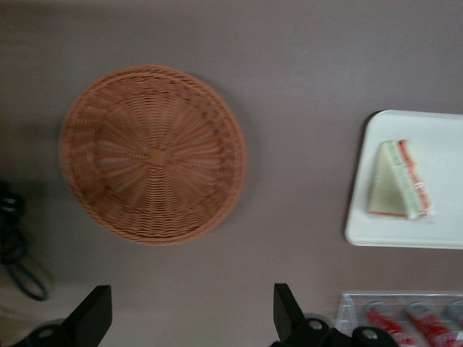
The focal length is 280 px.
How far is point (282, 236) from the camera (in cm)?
55.7
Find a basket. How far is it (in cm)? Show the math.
Location: (153, 150)
Edge pixels: (61, 155), (246, 155)
Apparent span = 246 - 61 = 185 px
Physical span: about 29.0 cm
Distance from the camera = focal length * physical span / apparent span = 280 * 29.0 / 185 = 43.9 cm
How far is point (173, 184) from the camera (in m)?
0.501
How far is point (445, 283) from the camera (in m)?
0.608
